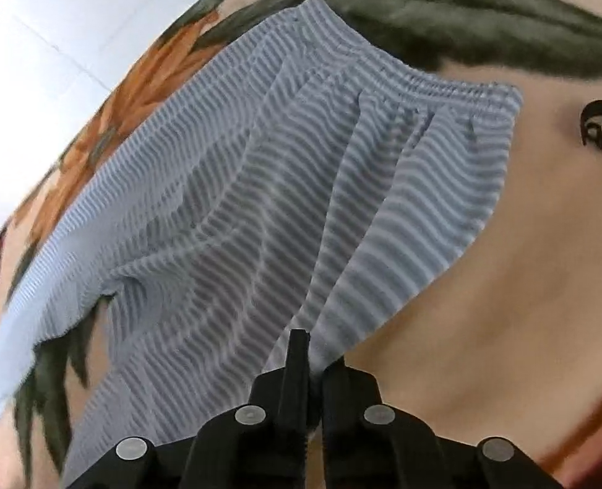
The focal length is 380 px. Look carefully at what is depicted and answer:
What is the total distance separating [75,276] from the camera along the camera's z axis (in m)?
0.323

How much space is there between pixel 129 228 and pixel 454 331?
9.92 inches

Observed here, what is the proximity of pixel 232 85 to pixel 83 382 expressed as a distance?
285mm

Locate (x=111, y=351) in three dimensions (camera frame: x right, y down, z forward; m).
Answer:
(-0.138, 0.077, 0.244)

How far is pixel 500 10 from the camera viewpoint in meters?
0.202

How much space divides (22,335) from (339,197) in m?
0.422

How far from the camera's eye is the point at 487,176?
0.505 ft

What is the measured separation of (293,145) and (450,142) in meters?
0.088

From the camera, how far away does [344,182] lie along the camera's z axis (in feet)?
0.616

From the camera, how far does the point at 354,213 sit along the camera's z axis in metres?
0.182

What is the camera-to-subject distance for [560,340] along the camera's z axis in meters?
0.125

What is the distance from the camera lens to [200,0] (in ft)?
1.732

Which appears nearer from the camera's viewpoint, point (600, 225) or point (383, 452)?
point (383, 452)

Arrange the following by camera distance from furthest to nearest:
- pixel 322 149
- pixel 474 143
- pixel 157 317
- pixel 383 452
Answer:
pixel 157 317
pixel 322 149
pixel 474 143
pixel 383 452

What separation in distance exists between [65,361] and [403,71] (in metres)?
0.370

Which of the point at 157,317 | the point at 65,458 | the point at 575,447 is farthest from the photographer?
the point at 65,458

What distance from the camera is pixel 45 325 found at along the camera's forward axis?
32.8 cm

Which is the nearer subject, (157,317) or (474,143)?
(474,143)

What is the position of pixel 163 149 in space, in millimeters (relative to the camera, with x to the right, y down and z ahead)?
(-121, -83, 313)

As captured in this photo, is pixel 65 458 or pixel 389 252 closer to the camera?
pixel 389 252

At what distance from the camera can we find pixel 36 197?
66.7cm

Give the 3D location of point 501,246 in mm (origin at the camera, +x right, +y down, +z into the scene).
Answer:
(87, 1, 150)

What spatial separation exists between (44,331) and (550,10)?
52.4 centimetres
